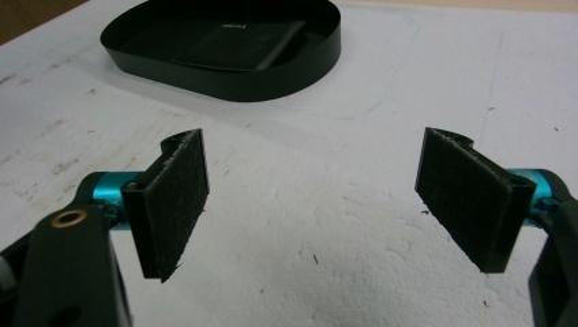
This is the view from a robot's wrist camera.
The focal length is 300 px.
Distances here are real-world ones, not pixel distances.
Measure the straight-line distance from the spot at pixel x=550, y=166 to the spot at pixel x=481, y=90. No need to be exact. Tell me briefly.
Best guess: 8 centimeters.
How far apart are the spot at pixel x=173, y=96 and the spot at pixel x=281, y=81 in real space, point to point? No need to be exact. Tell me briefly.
Roughly 11 centimeters in a straight line.
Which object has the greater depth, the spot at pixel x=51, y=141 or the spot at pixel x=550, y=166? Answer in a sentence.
The spot at pixel x=51, y=141 lies farther out.
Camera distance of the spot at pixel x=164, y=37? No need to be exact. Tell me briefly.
About 38 centimeters.
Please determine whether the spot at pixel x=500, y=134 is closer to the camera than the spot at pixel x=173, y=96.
Yes.
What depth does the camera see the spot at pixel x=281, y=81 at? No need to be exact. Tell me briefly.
About 24 centimeters.
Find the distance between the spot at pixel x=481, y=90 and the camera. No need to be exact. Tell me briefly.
Roughly 22 centimeters.
